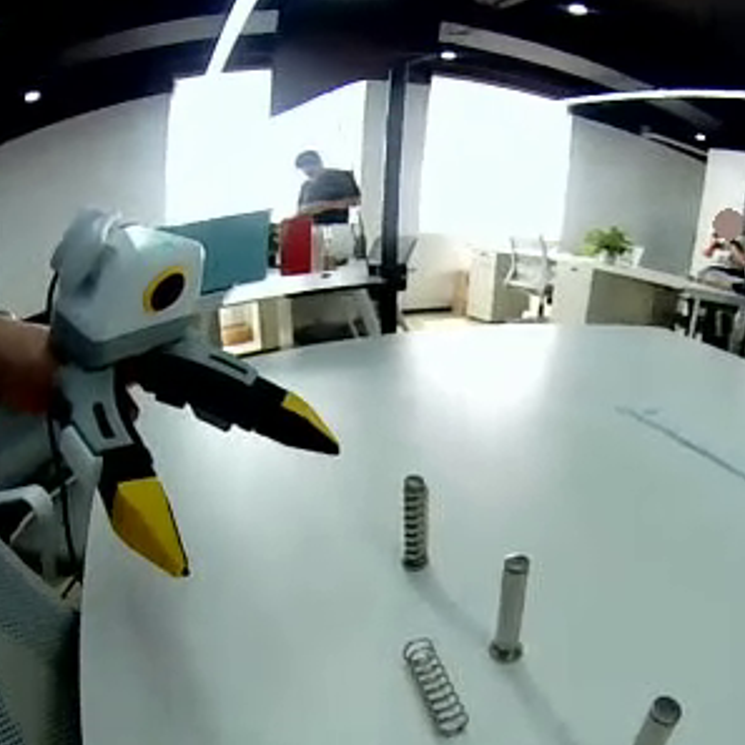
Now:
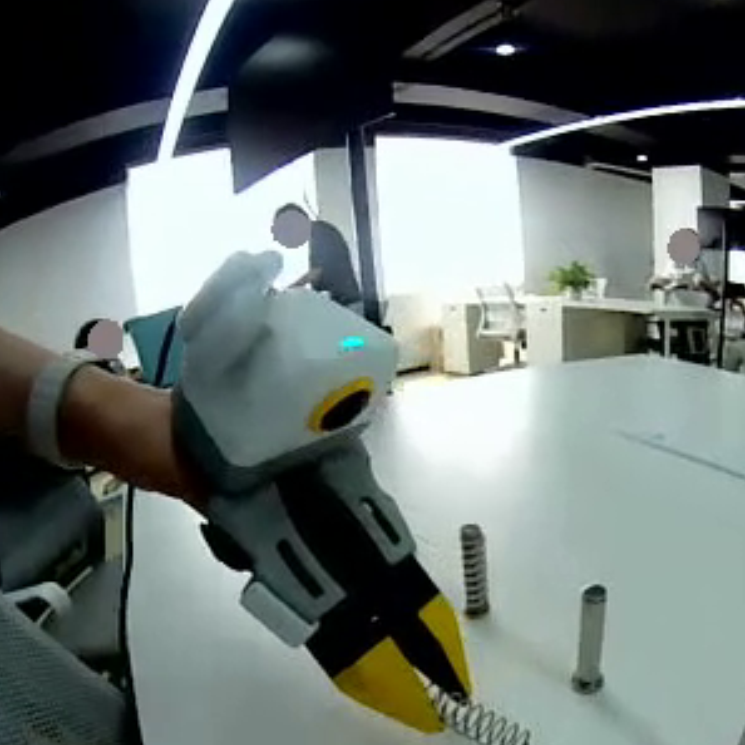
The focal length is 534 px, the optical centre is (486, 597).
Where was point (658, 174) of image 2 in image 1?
[714, 155]
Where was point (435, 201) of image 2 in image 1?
[484, 147]
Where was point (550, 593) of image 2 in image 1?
[494, 554]
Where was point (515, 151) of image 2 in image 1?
[572, 110]
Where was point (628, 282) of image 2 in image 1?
[666, 255]
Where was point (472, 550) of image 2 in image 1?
[415, 502]
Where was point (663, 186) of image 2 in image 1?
[717, 168]
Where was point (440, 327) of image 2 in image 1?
[467, 271]
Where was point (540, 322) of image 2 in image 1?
[569, 281]
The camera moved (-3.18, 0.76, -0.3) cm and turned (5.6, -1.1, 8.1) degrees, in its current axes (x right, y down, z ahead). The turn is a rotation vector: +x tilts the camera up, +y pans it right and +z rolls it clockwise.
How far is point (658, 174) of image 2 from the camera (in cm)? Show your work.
Same point in image 1: (714, 155)
Lens distortion: too large to triangulate
Depth by eye ≈ 366.5 cm
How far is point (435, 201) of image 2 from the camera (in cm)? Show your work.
Same point in image 1: (484, 147)
Lens distortion: too large to triangulate
Depth by eye ≈ 361.9 cm
